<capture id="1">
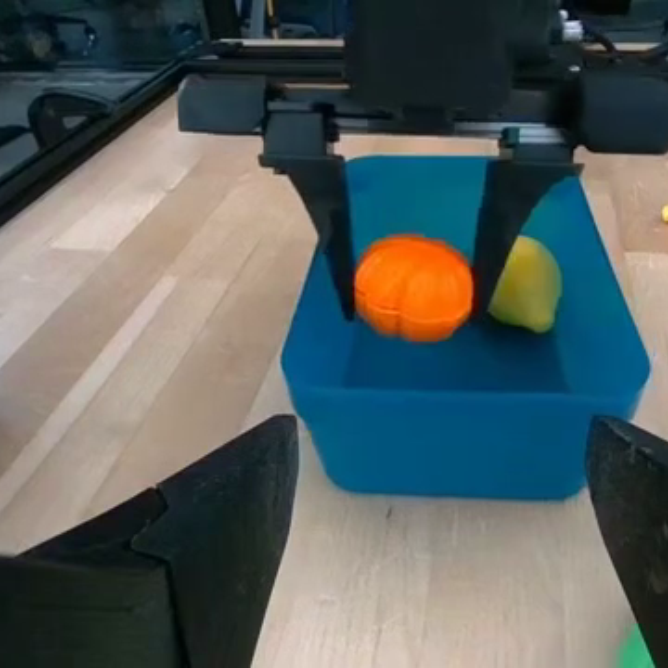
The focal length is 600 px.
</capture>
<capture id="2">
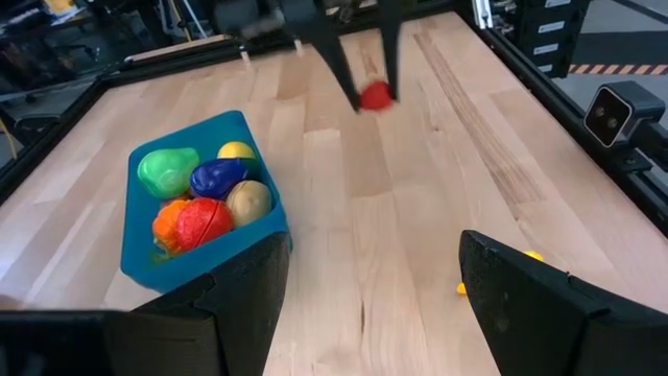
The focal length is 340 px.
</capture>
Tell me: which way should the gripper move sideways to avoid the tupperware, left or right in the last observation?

Right.

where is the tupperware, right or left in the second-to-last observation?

Right.

